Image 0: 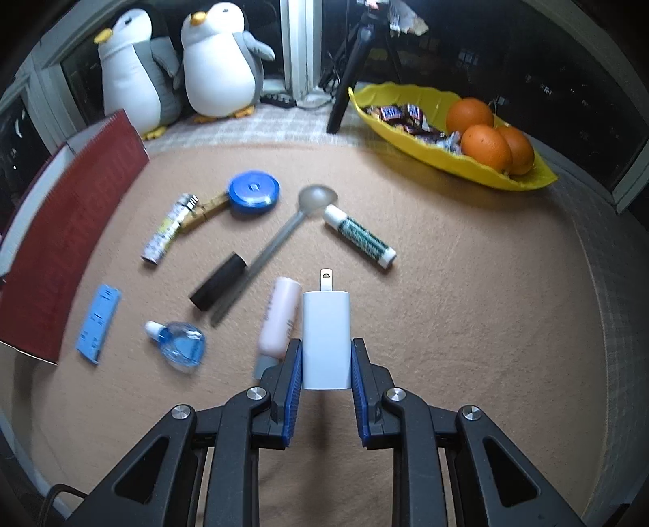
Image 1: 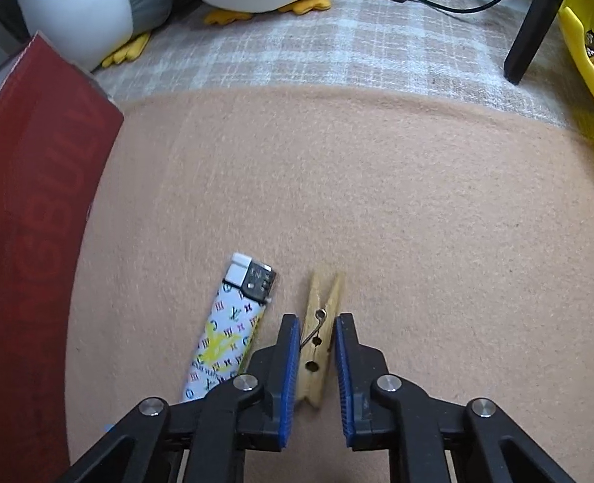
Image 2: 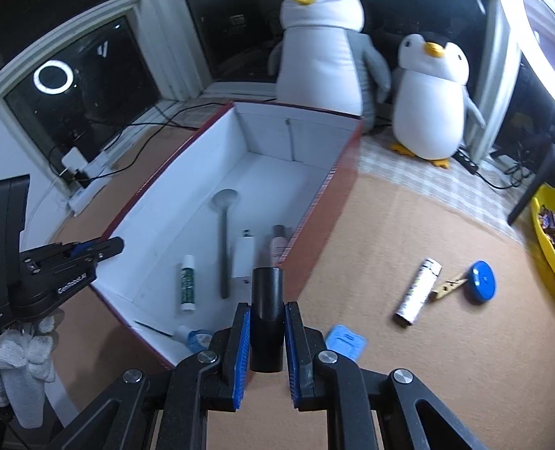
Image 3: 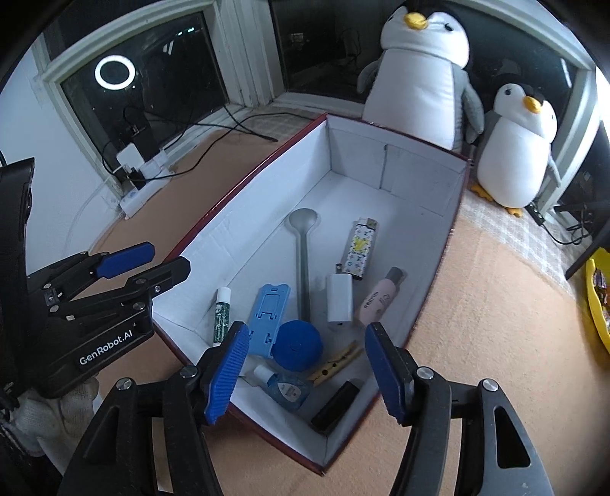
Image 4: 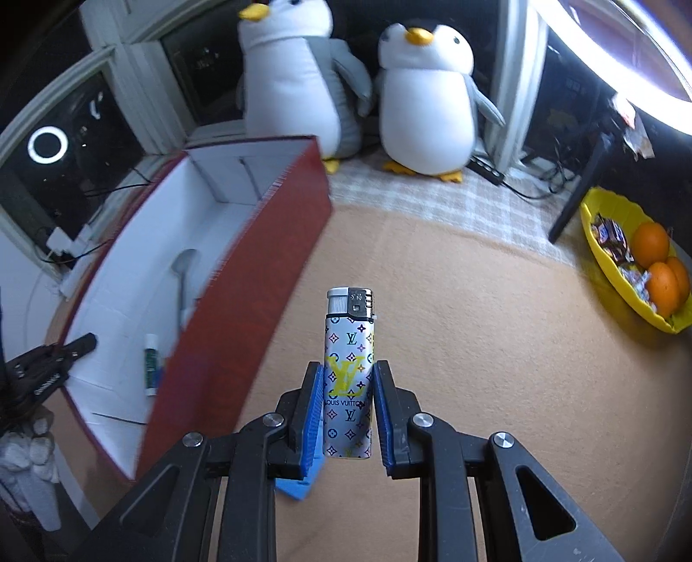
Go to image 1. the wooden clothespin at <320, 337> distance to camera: 12cm.
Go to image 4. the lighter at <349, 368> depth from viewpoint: 11cm.
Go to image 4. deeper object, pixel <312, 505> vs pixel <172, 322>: Pixel <172, 322>.
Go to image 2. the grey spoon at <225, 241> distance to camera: 30cm.
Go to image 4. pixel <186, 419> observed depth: 14cm.
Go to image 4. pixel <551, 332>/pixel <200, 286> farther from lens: Pixel <200, 286>.
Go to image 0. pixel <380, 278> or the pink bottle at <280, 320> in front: The pink bottle at <280, 320>.
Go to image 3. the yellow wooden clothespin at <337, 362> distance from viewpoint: 21cm.
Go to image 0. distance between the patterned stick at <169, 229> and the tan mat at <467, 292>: 28cm.
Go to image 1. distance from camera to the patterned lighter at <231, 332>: 13cm.
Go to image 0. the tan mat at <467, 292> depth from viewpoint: 19cm.
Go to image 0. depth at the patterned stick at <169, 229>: 20cm.
